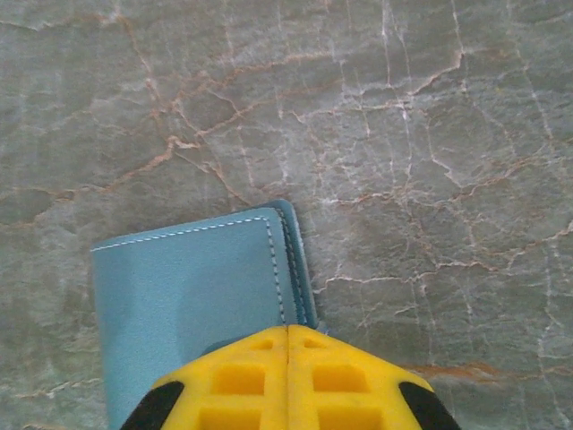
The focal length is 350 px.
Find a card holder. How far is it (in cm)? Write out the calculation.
Position in the image: (183, 290)
Edges: (100, 336), (309, 288)
Apparent span = sqrt((309 - 100)^2 + (336 - 288)^2) = 214 px
Real span: about 7.5 cm
Depth = focal length * real span / apparent span = 350 * 7.5 / 214 = 12.3 cm
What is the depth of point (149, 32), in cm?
14.4
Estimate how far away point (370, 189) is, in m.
0.11
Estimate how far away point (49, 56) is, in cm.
16.1
